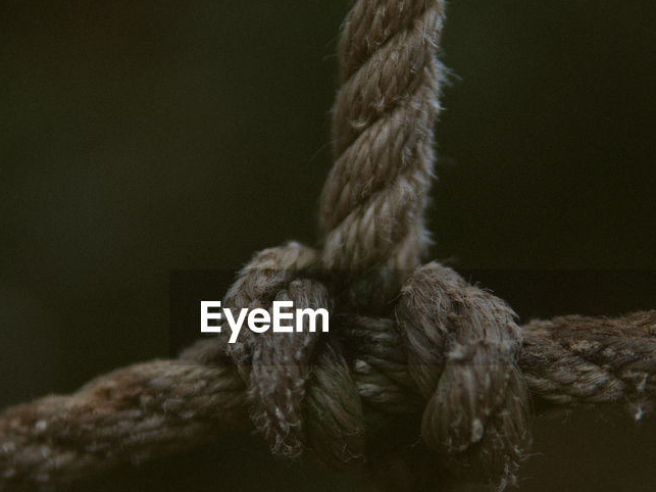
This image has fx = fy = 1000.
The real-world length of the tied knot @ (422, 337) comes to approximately 45 mm.
